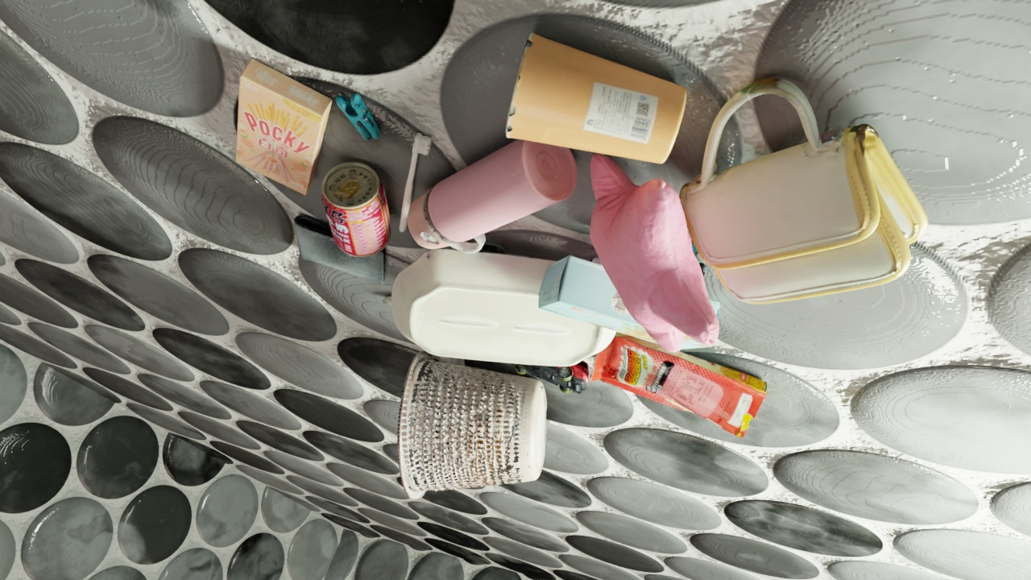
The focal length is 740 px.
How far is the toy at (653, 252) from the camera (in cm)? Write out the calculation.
Opposite edges: (611, 158), (671, 351)
Real size across the view ≈ 17.4 cm
Size in the image = √((671 - 611)² + (351 - 158)²) = 202 px
Depth = focal length · real size / size in the image = 740 · 17.4 / 202 = 63.7 cm
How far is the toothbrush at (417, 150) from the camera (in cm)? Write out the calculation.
Opposite edges: (425, 135), (400, 232)
Real size across the view ≈ 10.6 cm
Size in the image = √((425 - 400)² + (232 - 135)²) = 100 px
Depth = focal length · real size / size in the image = 740 · 10.6 / 100 = 78.4 cm
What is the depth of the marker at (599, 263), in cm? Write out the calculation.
Opposite edges: (592, 257), (705, 269)
Real size across the view ≈ 11.5 cm
Size in the image = √((705 - 592)² + (269 - 257)²) = 114 px
Depth = focal length · real size / size in the image = 740 · 11.5 / 114 = 74.6 cm
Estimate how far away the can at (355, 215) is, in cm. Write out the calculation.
Opposite edges: (344, 162), (369, 255)
Real size across the view ≈ 10.4 cm
Size in the image = √((369 - 344)² + (255 - 162)²) = 96 px
Depth = focal length · real size / size in the image = 740 · 10.4 / 96 = 80.2 cm
